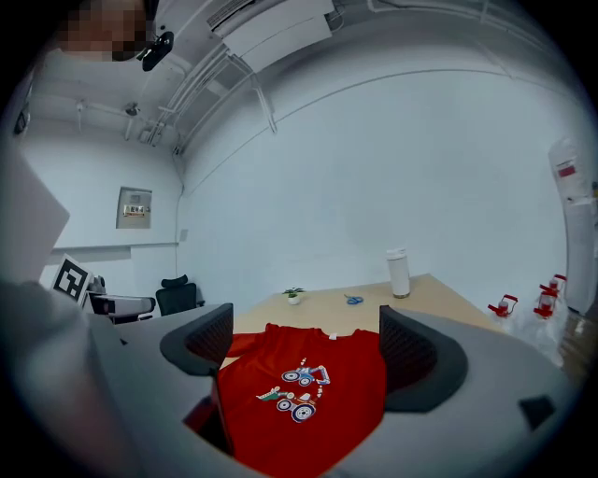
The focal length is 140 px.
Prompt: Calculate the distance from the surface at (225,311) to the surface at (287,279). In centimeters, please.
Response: About 90.4 cm.

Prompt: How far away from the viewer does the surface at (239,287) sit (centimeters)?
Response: Approximately 117.6 cm.

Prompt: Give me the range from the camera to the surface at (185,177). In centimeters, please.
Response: It's about 169.6 cm away.

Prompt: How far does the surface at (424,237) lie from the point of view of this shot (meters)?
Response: The surface at (424,237) sits about 0.607 m away.

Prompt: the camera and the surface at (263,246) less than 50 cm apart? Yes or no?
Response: no

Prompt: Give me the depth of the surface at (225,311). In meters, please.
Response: Estimated at 0.090 m.

